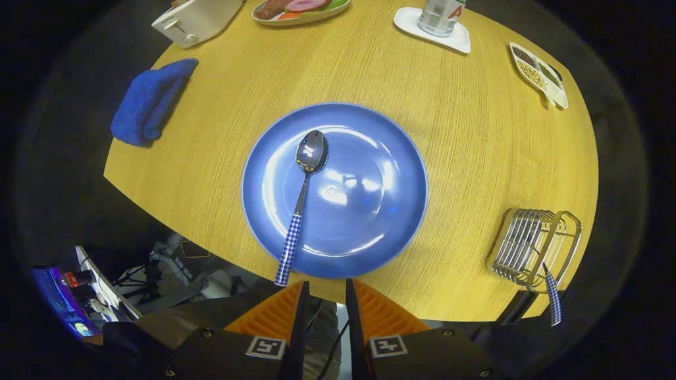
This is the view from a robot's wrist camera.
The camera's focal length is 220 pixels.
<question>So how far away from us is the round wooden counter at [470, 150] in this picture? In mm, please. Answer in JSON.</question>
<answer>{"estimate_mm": 242}</answer>
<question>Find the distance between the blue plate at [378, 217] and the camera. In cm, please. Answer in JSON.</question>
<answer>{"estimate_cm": 24.1}</answer>
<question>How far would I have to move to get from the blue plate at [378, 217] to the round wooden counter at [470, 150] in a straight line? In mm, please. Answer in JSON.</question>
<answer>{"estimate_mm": 160}</answer>
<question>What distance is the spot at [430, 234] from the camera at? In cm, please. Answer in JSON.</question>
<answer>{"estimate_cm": 23.9}</answer>
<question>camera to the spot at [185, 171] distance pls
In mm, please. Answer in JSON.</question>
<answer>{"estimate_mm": 276}</answer>
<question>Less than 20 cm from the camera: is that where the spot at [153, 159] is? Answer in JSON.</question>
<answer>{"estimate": false}</answer>
